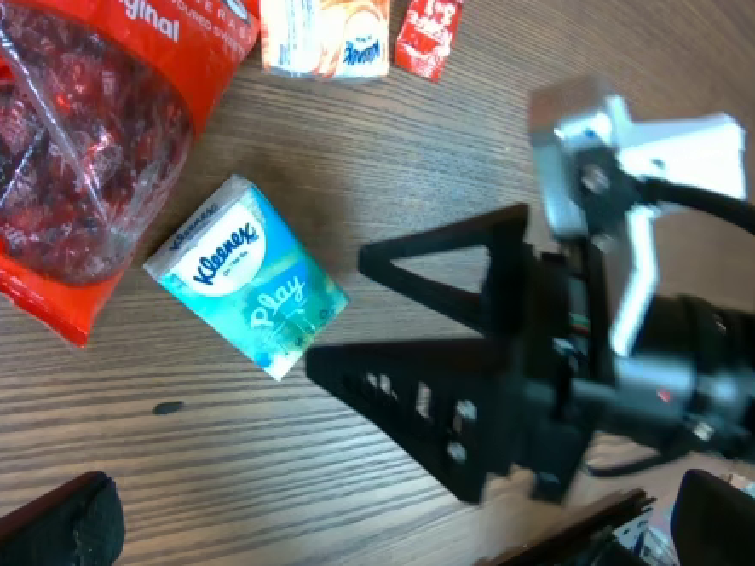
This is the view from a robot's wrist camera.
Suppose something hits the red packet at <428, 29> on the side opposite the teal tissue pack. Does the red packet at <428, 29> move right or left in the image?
Left.

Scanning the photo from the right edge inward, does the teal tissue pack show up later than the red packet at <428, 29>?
Yes.

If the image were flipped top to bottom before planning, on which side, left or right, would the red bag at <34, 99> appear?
Left.

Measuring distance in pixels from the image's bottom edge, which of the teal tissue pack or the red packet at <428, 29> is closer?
The teal tissue pack.

